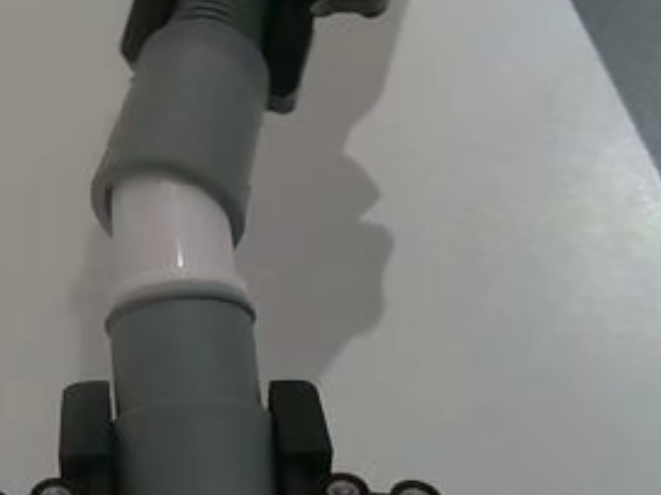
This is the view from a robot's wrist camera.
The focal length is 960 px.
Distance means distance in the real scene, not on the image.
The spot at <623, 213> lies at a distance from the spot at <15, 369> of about 19.0 centimeters.
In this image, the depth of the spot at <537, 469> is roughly 26.3 centimeters.
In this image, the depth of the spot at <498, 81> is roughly 34.2 centimeters.
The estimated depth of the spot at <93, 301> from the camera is 29.3 centimeters.
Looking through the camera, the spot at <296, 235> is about 30.6 centimeters away.
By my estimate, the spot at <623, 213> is 31.0 centimeters from the camera.
